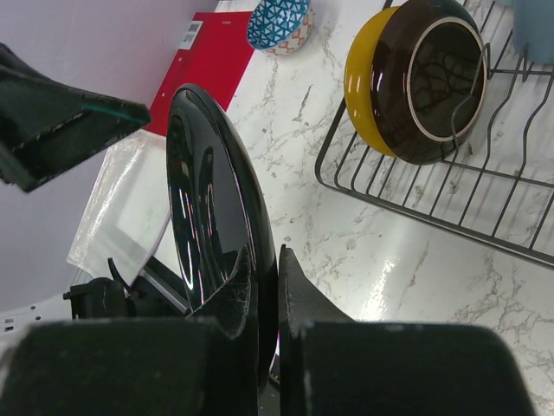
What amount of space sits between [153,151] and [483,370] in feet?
2.45

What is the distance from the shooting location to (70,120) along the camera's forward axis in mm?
204

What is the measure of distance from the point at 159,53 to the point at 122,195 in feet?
1.05

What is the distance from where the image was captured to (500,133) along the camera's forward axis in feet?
1.16

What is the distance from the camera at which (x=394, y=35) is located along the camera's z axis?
0.961 ft

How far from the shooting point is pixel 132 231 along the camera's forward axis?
67.7 centimetres

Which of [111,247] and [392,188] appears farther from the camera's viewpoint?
[111,247]

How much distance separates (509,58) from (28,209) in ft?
2.67

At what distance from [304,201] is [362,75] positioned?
195 millimetres

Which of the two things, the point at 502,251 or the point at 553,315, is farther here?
the point at 502,251

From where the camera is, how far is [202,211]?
8.07 inches

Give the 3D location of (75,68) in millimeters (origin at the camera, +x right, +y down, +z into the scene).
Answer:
(-378, -266, 634)

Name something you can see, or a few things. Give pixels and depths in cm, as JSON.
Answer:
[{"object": "blue patterned bowl", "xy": [275, 22], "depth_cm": 56.8}]

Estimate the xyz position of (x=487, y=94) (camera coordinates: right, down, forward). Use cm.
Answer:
(23.5, -12.7, 37.1)

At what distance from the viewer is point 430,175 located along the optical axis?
383 mm

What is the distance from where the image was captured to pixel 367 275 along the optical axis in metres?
0.39

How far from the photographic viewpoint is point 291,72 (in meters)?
0.55

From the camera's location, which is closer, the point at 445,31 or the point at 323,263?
the point at 445,31
